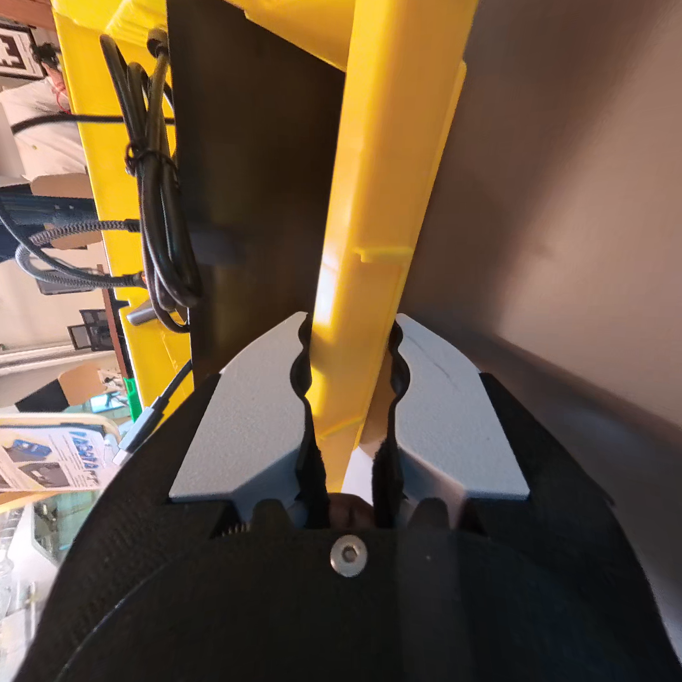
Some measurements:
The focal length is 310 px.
farther of the spot at (168, 390) and the spot at (669, 316) ... the spot at (168, 390)
farther of the spot at (638, 449) and the spot at (4, 311) ... the spot at (4, 311)
farther of the spot at (23, 28) and the spot at (157, 346) ... the spot at (23, 28)
sensor-to-spot at (39, 551) distance ... 453 centimeters
distance between the spot at (168, 390) and the spot at (23, 28) ... 288 centimeters
Distance (the spot at (39, 551), the spot at (157, 346)) ... 654 centimeters
